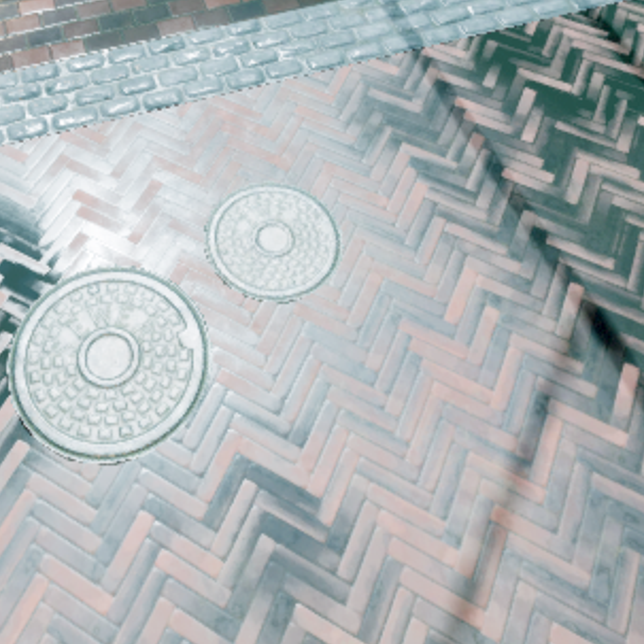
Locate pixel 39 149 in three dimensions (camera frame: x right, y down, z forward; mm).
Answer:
(-1753, -1056, 3875)

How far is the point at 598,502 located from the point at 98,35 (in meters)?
3.94

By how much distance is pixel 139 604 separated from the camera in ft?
10.1

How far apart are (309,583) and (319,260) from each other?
62.2 inches

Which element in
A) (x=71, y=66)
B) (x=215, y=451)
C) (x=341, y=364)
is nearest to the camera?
(x=215, y=451)

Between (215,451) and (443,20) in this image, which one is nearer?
(215,451)

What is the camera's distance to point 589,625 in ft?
11.1

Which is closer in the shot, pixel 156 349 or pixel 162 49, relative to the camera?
pixel 156 349

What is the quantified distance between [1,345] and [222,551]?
58.6 inches

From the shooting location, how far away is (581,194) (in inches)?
169

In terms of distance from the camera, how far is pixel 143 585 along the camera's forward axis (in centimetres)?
312

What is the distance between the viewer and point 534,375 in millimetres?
3798

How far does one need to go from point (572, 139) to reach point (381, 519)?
262cm

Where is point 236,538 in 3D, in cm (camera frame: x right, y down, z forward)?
(-41, 94, 326)

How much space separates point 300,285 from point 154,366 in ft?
2.97

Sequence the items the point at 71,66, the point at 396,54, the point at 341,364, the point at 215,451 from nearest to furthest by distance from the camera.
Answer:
the point at 215,451 < the point at 341,364 < the point at 71,66 < the point at 396,54

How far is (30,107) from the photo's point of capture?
3979 mm

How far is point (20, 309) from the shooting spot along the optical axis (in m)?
3.48

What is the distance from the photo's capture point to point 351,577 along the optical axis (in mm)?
3288

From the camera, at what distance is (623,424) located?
377 cm

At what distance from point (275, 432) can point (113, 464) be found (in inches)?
31.1

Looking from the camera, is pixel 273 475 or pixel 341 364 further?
pixel 341 364

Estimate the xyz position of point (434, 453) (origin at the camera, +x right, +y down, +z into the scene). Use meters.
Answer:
(0.48, 0.58, 3.56)
